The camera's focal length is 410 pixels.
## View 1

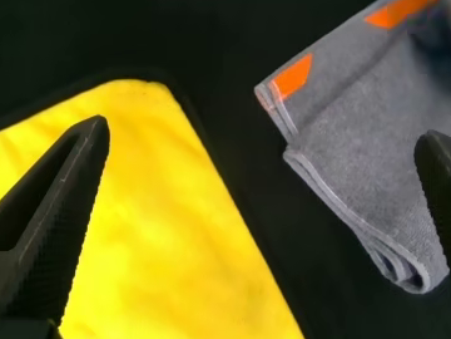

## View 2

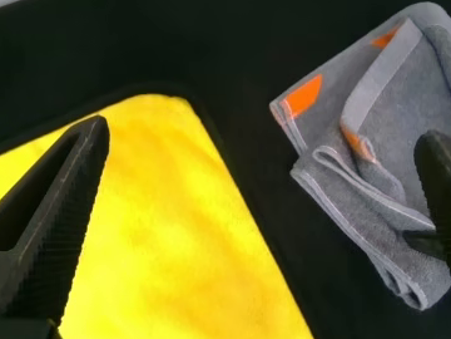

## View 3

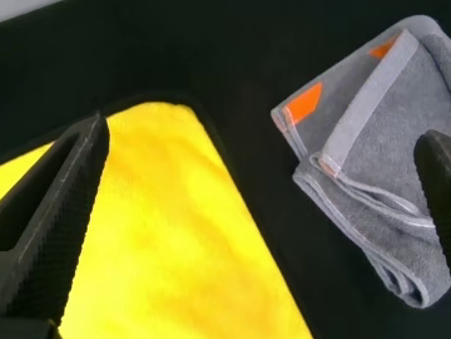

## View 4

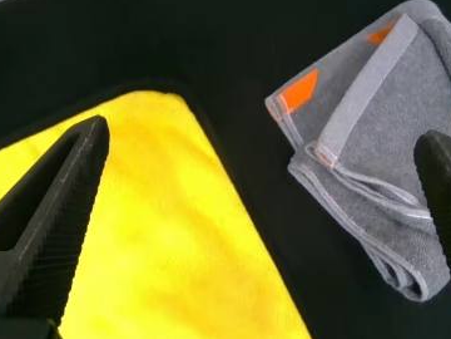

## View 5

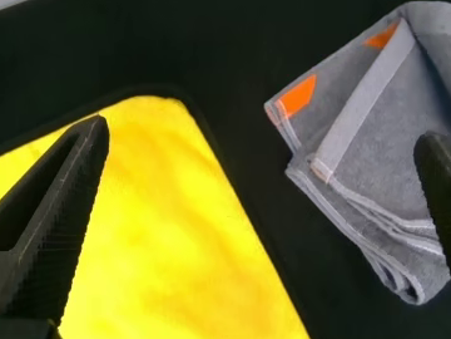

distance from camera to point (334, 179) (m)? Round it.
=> 0.30
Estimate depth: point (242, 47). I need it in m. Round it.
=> 0.35
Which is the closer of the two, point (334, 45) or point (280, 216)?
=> point (280, 216)
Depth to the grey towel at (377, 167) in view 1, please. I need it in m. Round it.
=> 0.31
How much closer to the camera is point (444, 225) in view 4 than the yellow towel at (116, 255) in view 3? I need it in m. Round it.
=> 0.18
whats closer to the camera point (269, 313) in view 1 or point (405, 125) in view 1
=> point (269, 313) in view 1
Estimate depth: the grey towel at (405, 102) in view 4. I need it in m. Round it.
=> 0.35
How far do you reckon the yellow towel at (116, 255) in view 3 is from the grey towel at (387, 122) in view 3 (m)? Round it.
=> 0.25
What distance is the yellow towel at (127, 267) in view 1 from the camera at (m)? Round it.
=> 0.26
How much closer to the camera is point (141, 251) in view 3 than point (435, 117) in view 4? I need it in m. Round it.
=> 0.06
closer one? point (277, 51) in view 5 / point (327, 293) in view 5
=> point (327, 293) in view 5
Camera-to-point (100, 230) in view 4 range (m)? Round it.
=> 0.28
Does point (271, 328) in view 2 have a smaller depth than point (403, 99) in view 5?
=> Yep
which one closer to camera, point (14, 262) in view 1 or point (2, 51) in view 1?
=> point (14, 262) in view 1
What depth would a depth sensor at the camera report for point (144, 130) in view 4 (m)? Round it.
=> 0.30
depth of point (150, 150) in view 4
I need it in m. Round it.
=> 0.30
